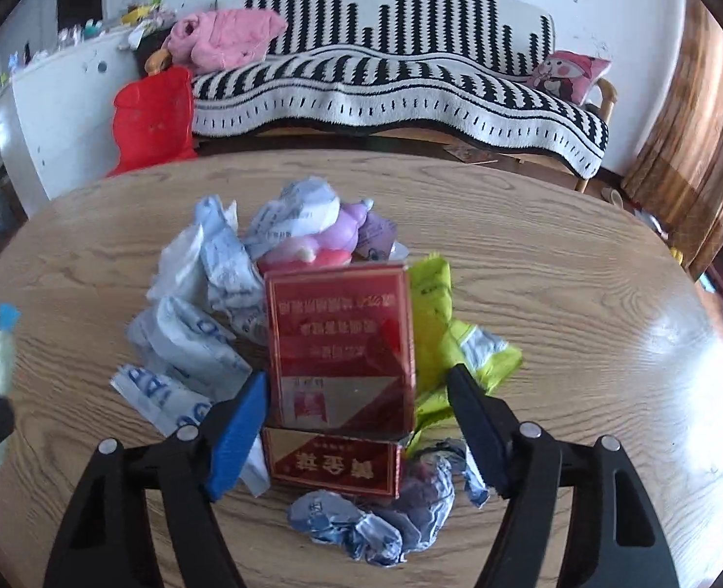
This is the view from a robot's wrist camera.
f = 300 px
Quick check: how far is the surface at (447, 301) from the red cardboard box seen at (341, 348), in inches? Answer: 2.2 inches.
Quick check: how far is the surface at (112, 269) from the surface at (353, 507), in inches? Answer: 10.8 inches.
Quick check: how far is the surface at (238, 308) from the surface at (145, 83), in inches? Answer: 41.7 inches.
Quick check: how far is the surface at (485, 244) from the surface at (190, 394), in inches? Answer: 9.2 inches.
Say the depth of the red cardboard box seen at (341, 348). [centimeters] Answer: 10.4 centimeters.
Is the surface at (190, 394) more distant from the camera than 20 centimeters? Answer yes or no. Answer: No.
